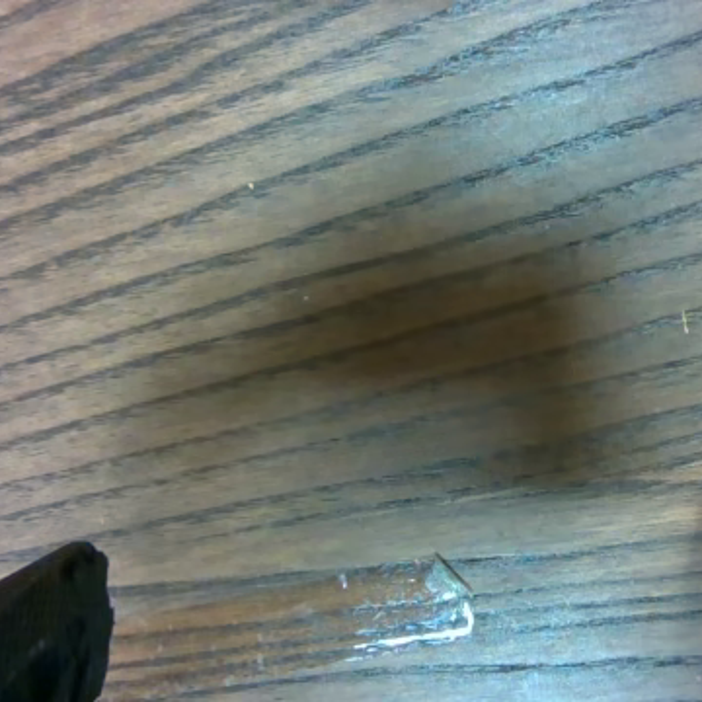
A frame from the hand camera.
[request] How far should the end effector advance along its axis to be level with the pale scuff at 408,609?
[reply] about 0.7 in
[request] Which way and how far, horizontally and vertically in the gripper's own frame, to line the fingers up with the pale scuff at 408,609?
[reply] 0.2 in left, 1.0 in down
